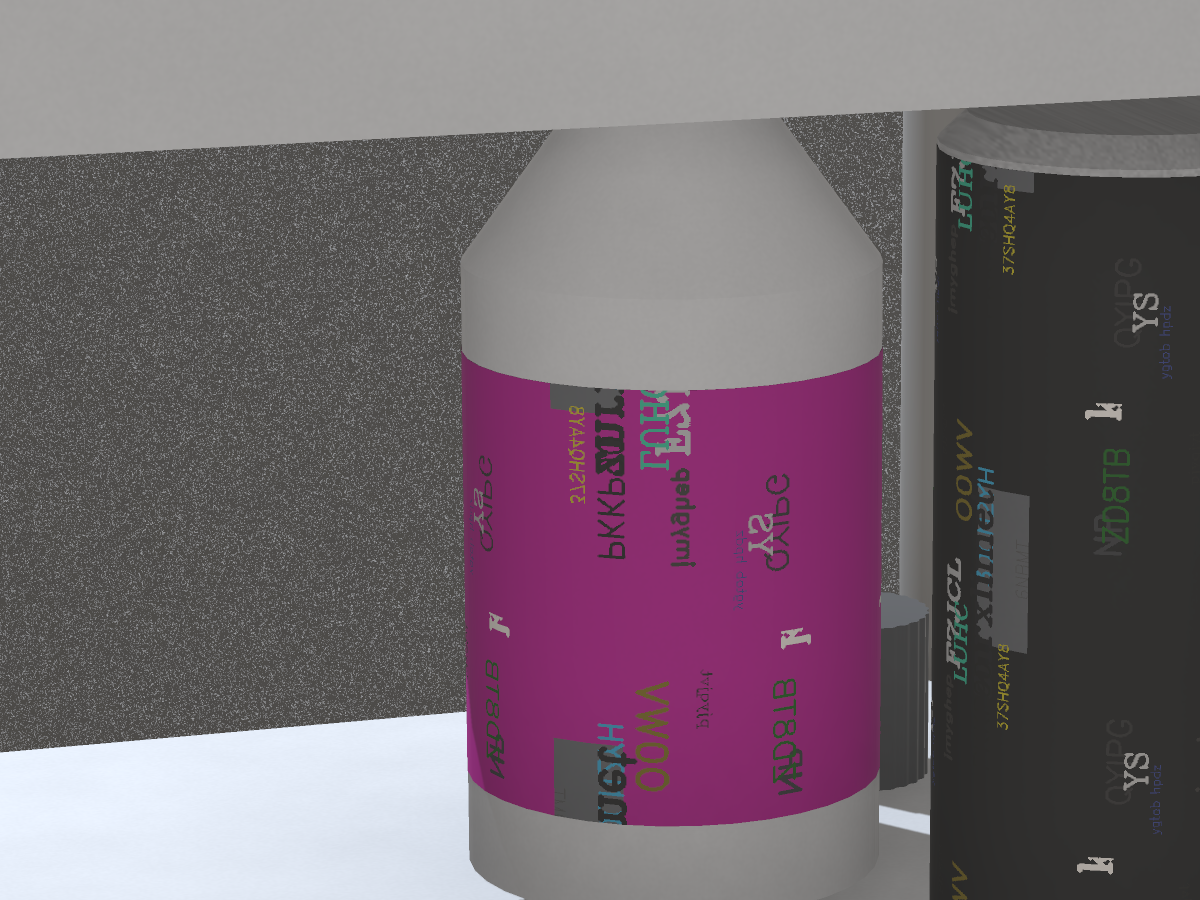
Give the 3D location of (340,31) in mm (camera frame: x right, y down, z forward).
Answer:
(-27, -44, 478)

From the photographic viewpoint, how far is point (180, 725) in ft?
12.06

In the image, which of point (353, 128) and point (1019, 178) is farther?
point (1019, 178)

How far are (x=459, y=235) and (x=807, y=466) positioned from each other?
2.76 metres

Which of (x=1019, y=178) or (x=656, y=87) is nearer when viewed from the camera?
(x=656, y=87)

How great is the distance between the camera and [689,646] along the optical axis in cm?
69.5

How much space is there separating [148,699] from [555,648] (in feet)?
9.88

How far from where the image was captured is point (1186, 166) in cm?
60.2

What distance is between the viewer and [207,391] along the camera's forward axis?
3596 millimetres

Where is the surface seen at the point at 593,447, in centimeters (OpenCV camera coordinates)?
(-0.1, 0.0, 69.0)

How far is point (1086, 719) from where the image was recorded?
2.031ft

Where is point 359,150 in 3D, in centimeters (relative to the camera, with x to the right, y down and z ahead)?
(-18.4, -22.9, 347.9)

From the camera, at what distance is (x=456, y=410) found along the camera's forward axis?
348.4 centimetres

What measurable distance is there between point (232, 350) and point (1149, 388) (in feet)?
9.81

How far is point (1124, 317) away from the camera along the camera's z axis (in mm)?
606

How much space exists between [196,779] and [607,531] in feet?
0.39

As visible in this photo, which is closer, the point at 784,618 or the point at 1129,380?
the point at 1129,380

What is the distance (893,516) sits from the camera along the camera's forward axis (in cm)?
331.5

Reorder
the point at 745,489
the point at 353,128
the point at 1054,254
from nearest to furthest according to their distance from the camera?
1. the point at 353,128
2. the point at 1054,254
3. the point at 745,489

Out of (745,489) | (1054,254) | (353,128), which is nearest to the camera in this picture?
(353,128)

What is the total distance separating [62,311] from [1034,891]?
3.07 m

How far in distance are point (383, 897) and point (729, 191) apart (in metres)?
0.12

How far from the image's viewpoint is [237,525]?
3608 millimetres
